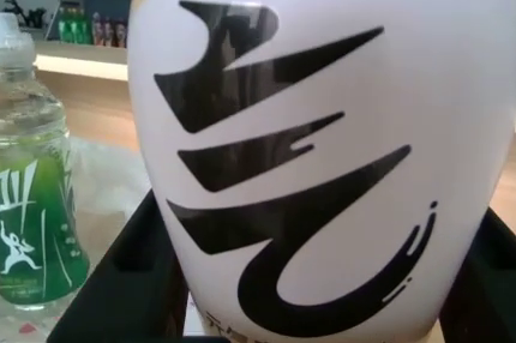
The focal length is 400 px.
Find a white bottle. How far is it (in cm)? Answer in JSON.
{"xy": [328, 77], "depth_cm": 5.3}
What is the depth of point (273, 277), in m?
0.07
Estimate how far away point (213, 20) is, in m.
0.05
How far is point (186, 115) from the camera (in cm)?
6.0
